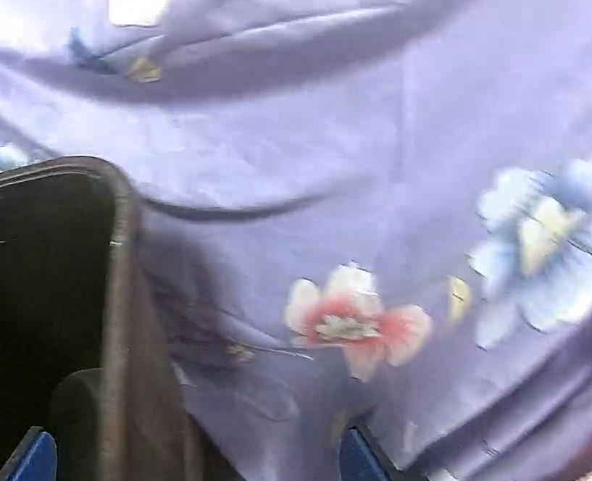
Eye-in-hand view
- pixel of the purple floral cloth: (379,136)
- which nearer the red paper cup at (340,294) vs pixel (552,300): Not found.
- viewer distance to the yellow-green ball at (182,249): Not in the image.
